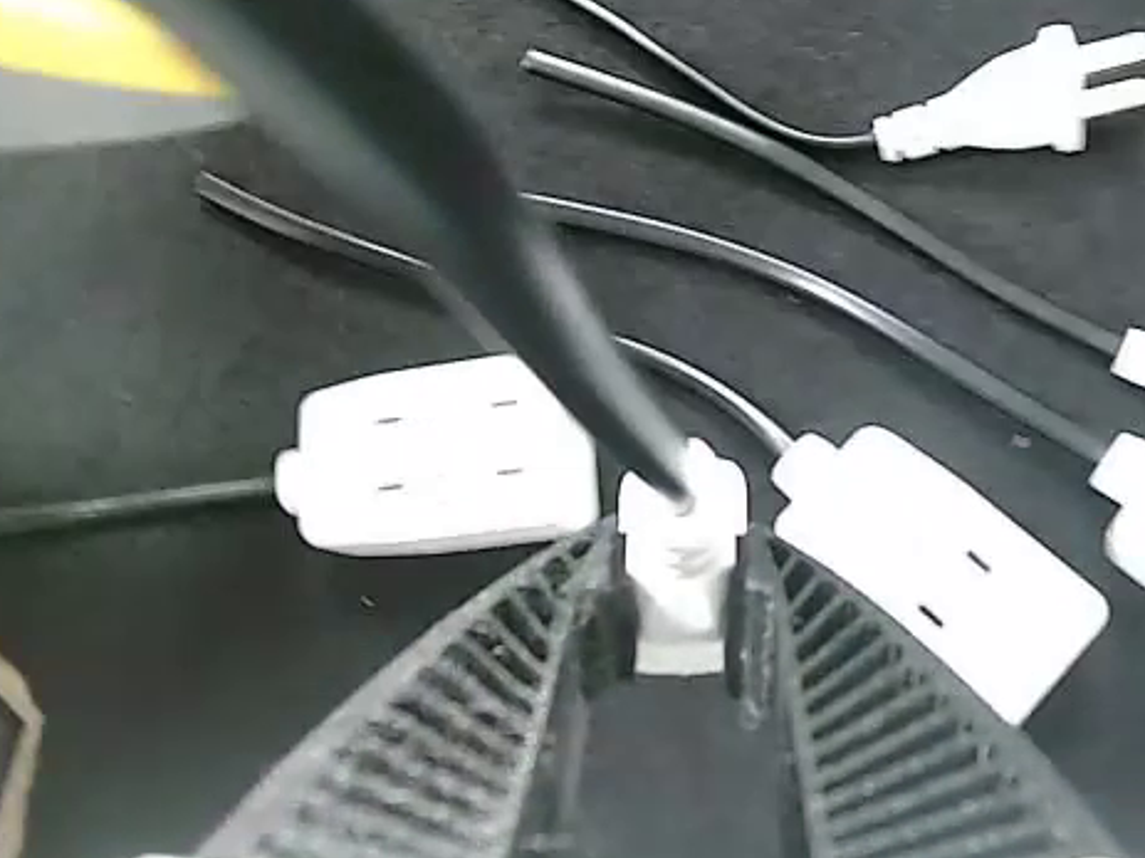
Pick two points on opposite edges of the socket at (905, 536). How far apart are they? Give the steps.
Actual size ~ 5.5 cm
Edges: (795, 447), (1067, 666)
Size in the image = sqrt((1067 - 795)**2 + (666 - 447)**2) = 349 px
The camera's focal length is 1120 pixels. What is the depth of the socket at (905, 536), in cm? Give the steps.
Depth = focal length * actual size / size in the image = 1120 * 5.5 / 349 = 17.7 cm
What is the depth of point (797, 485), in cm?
18.8
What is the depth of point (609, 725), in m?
0.197
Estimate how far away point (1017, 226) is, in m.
0.216
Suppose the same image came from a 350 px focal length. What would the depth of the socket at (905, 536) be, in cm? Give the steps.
Depth = focal length * actual size / size in the image = 350 * 5.5 / 349 = 5.5 cm
